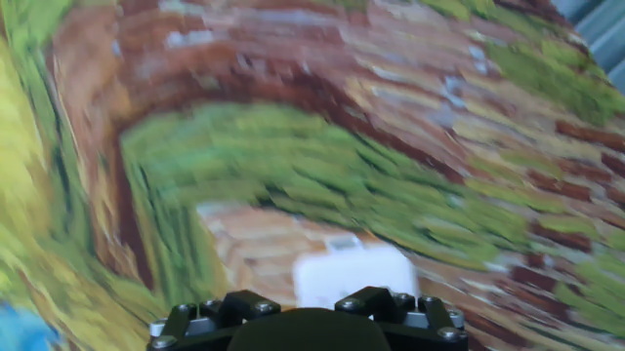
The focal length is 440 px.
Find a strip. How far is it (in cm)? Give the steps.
Pixel: (354, 273)
Edge pixels: (292, 277), (409, 261)
Span in pixels = sqrt((409 - 292)**2 + (277 - 261)**2) = 118 px
Actual span ~ 7.1 cm
Depth = focal length * actual span / span in pixels = 440 * 7.1 / 118 = 26.5 cm
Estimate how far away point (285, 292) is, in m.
0.292
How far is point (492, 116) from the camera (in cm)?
29.9
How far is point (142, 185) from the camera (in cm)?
28.6
